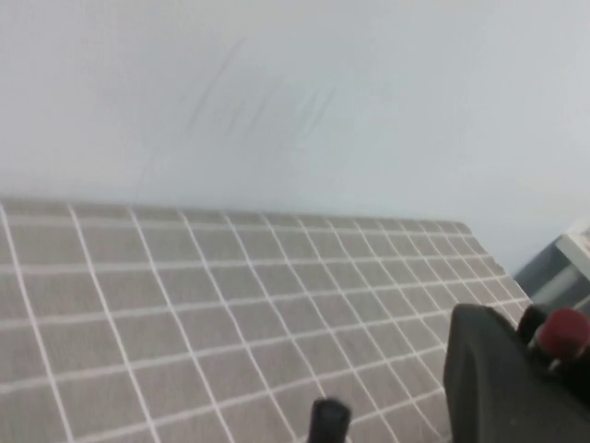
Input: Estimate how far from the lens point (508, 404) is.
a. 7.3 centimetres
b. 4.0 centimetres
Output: a
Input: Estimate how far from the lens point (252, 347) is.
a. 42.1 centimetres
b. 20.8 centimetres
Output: a
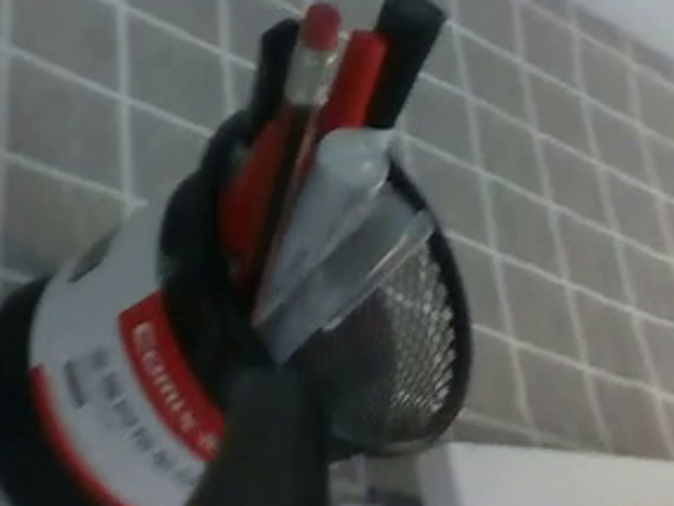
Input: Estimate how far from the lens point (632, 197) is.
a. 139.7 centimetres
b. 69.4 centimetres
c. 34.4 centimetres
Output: b
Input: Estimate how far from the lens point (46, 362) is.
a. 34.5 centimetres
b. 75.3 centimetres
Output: a
